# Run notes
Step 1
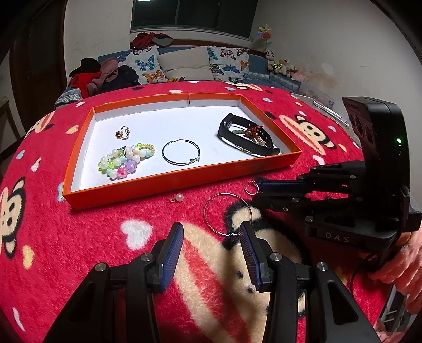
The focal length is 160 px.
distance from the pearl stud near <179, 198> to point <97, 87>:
138.9 cm
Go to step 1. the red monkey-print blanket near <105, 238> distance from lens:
12.3 cm
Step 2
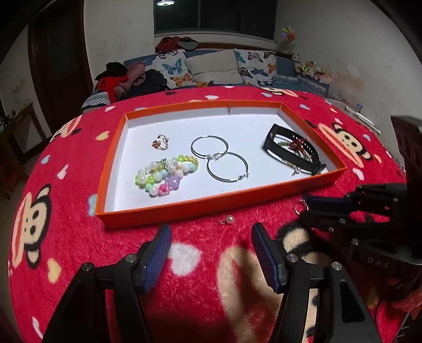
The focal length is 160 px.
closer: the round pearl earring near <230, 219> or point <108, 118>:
the round pearl earring near <230, 219>
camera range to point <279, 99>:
37.1 cm
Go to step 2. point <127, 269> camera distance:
6.5 cm
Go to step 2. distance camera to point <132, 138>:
22.7 cm
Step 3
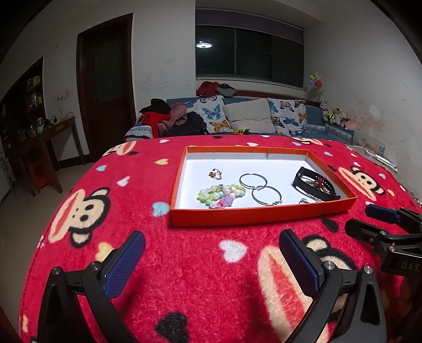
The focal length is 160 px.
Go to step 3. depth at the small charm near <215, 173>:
30.1 cm
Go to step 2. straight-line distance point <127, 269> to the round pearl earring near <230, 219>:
10.3 cm
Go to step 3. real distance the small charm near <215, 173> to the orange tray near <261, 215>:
13.4 cm
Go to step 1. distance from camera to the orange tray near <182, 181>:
16.1 cm
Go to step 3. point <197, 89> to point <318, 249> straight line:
213.1 cm
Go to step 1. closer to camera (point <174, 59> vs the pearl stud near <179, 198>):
the pearl stud near <179, 198>
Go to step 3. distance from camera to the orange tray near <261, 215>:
19.4 cm
